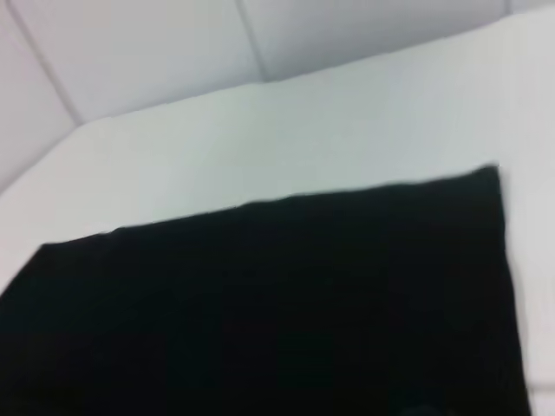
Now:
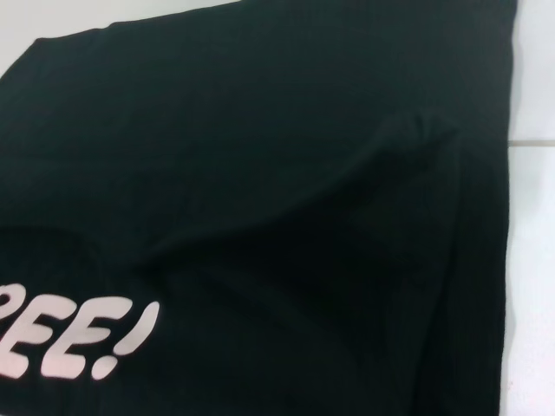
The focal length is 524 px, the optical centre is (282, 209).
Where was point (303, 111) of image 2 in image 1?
[314, 334]
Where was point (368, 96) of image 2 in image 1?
[377, 318]
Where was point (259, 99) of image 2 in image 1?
[269, 318]
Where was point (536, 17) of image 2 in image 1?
[526, 229]
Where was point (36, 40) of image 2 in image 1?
[42, 245]
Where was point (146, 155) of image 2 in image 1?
[158, 387]
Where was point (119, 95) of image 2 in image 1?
[127, 311]
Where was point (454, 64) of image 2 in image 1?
[456, 283]
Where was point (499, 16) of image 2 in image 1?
[489, 228]
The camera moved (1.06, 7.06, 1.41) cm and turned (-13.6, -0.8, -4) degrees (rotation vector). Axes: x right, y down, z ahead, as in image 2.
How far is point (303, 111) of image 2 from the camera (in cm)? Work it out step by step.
Match in image 1: (314, 334)
Lens distortion: small
Without the rotation = (314, 334) rotated by (13.6, 0.8, 4) degrees = (316, 210)
Parallax in y = 210 - 111 = 99 px
Pixels from centre = 210 - 209 = 1 px
Depth = (focal length * move down - pixels from centre * move ahead) / parallax = (524 * 7.06 - 1 * 1.41) / 99 = (3699.44 - 1.41) / 99 = 3698.03 / 99 = 37.4 cm
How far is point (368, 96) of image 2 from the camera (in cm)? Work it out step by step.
Match in image 1: (377, 318)
Lens distortion: small
Without the rotation = (377, 318) rotated by (13.6, 0.8, 4) degrees = (379, 199)
Parallax in y = 199 - 96 = 103 px
Pixels from centre = 199 - 209 = -10 px
Depth = (focal length * move down - pixels from centre * move ahead) / parallax = (524 * 7.06 - (-10) * 1.41) / 103 = (3699.44 - (-14.1)) / 103 = 3713.54 / 103 = 36.1 cm
